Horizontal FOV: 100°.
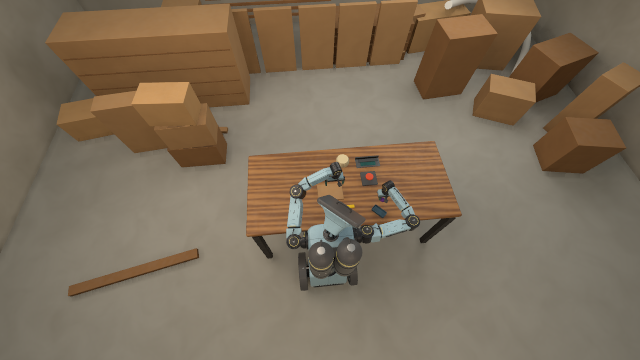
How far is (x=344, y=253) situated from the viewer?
1.462 m

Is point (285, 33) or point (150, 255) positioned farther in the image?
point (285, 33)

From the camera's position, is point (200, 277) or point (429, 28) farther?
point (429, 28)

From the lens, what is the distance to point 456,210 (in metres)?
2.296

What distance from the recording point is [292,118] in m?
3.810

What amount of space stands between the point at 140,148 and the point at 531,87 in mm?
5049

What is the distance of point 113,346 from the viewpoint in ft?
8.225

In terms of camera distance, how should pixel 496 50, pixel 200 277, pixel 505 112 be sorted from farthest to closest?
pixel 496 50, pixel 505 112, pixel 200 277

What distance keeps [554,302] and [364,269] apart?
188.1 cm

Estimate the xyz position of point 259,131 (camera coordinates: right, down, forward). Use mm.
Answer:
(-822, -659, 3699)

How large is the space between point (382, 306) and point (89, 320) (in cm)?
282.4

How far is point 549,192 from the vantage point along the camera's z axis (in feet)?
10.722

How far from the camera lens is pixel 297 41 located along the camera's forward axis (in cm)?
461.8

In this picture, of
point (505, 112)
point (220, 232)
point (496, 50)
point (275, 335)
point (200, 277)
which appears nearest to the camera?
point (275, 335)

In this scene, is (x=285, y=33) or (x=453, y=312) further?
(x=285, y=33)

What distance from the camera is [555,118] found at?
353.8 centimetres

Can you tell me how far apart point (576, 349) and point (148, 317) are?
4.018m

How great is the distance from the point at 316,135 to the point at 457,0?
290.0 centimetres

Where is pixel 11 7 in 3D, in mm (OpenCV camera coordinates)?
(-3680, -2058, 3247)

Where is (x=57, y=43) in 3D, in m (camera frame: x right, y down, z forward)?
(-2.789, -1.450, 2.892)

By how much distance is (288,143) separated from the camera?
360.5 centimetres

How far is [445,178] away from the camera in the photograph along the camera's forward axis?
2.443 metres

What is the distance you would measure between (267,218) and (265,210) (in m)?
0.075
